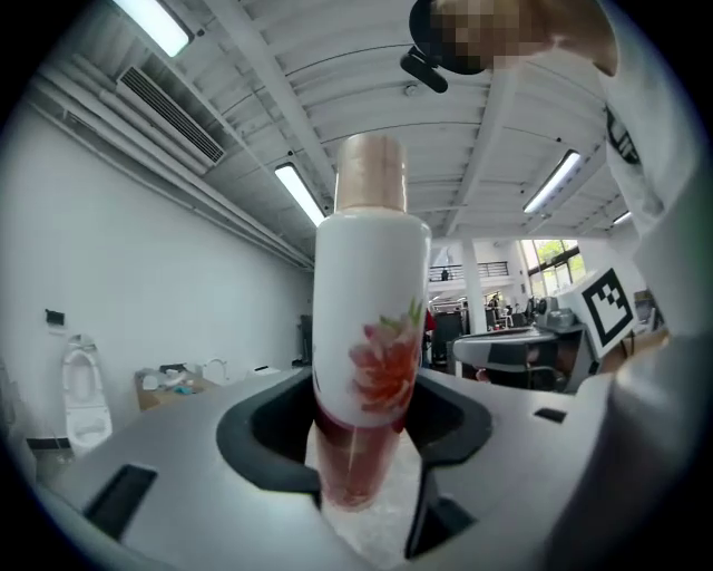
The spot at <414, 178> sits 6.4 feet from the camera.
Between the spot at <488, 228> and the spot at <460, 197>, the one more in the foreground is the spot at <460, 197>.
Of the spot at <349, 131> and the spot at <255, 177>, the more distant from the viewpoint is the spot at <255, 177>.
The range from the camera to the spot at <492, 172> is 5.5 feet.
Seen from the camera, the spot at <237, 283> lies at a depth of 7.6 feet.
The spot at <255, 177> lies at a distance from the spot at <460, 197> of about 9.3 feet.
